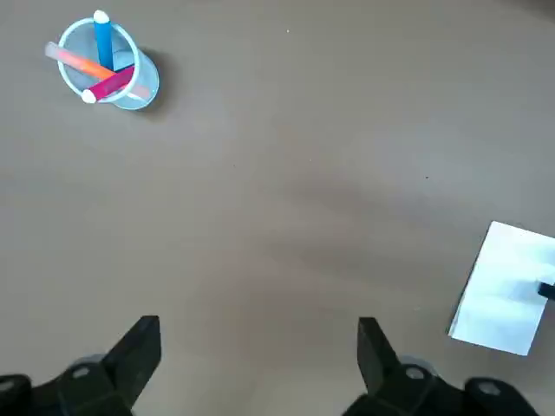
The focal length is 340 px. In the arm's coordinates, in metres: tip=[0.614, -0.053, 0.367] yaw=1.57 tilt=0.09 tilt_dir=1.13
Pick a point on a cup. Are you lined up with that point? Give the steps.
Cup: at (146, 83)
Where the gripper would land: (258, 206)
Offset right in the picture ≈ -0.141 m
Offset up in the picture ≈ 0.170 m
Picture right, in the arm's axes = (cos(yaw), sin(yaw)) = (cos(1.57), sin(1.57)) = (0.001, 1.000)
Picture up, in the arm's axes = (-sin(yaw), cos(yaw)) = (-1.000, 0.001)
Move = offset right × picture right + offset up × picture up = -0.141 × (0.001, 1.000) + 0.170 × (-1.000, 0.001) = (-0.170, -0.141) m
Target = tip + move = (0.614, -0.053) + (-0.170, -0.141) = (0.444, -0.194) m
Distance to move = √((-0.170)² + (-0.141)²) = 0.221 m
Lined up (within 0.02 m)? 0.221 ≥ 0.02, so no
